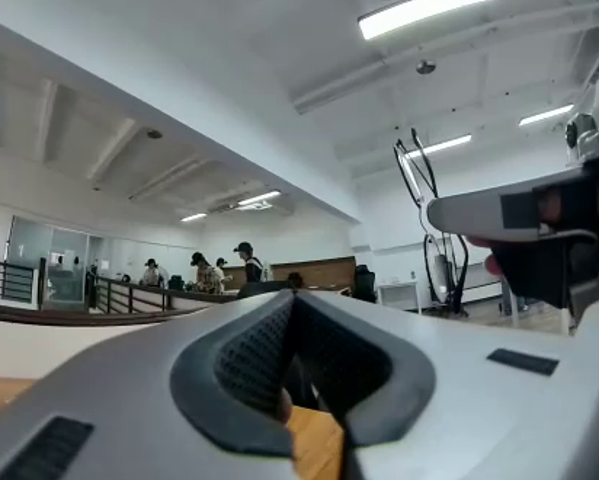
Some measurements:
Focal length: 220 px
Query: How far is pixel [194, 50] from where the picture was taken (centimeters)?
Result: 120 centimeters.
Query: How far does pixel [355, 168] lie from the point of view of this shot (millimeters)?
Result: 4437 millimeters.
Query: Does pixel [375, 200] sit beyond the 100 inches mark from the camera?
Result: Yes.
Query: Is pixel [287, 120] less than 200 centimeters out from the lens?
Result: No.
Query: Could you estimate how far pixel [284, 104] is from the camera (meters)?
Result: 2.38 meters.
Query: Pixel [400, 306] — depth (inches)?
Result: 183 inches.
